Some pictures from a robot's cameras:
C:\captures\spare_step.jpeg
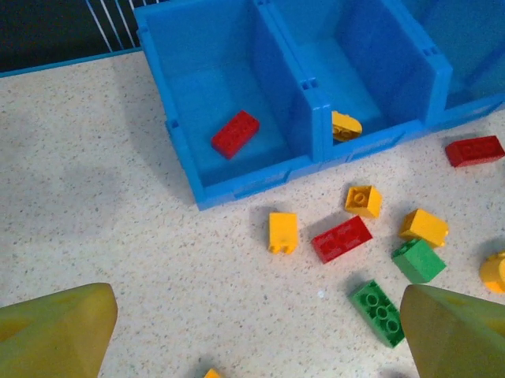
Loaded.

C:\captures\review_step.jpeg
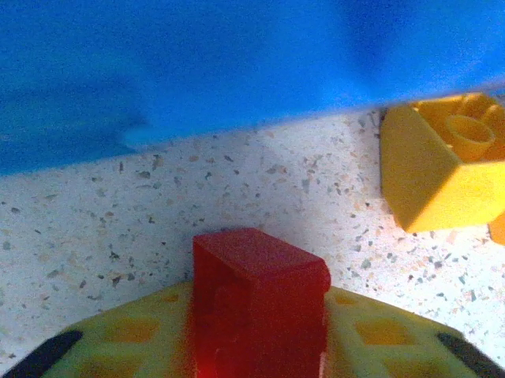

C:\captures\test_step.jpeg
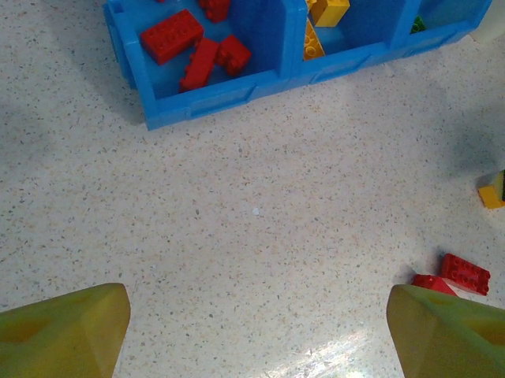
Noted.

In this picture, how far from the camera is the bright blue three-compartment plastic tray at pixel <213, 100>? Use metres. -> 0.306
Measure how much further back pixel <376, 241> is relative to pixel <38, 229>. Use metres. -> 0.089
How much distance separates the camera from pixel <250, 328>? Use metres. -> 0.313
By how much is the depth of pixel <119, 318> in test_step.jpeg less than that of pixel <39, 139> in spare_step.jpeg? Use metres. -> 0.328
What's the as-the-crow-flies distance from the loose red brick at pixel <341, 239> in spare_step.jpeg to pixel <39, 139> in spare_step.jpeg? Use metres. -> 0.418
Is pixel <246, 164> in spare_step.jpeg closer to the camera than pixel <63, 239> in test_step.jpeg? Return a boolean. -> false
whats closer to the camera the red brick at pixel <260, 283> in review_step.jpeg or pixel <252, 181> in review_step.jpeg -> red brick at pixel <260, 283> in review_step.jpeg
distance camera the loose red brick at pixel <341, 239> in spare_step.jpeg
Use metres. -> 0.357
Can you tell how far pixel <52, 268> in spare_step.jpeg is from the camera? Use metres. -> 0.353
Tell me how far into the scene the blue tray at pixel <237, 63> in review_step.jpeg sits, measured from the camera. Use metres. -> 0.086
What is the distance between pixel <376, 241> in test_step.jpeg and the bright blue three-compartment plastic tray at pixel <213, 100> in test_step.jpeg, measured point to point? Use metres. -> 0.251
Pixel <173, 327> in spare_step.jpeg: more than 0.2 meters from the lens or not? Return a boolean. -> true
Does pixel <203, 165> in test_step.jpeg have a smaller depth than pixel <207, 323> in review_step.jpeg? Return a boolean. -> false
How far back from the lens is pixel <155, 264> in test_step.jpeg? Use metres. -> 0.302
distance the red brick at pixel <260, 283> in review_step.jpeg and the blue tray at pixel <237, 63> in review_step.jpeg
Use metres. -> 0.059
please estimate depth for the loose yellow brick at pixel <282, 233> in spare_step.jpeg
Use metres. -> 0.347
